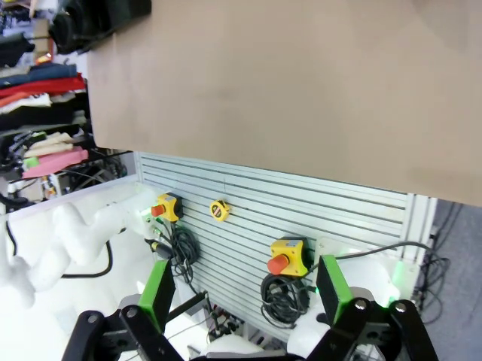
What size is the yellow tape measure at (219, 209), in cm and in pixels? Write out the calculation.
Real span ≈ 5.9 cm
Edges: (213, 201), (225, 218)
Apparent span = √((225 - 213)² + (218 - 201)²) = 21 px
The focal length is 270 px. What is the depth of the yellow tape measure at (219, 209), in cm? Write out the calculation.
Depth = focal length · real span / apparent span = 270 · 5.9 / 21 = 75.9 cm
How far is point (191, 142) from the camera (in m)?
0.596
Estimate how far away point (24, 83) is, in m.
1.249
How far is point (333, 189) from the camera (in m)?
0.549
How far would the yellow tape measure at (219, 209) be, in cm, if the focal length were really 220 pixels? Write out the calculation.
Depth = focal length · real span / apparent span = 220 · 5.9 / 21 = 61.8 cm
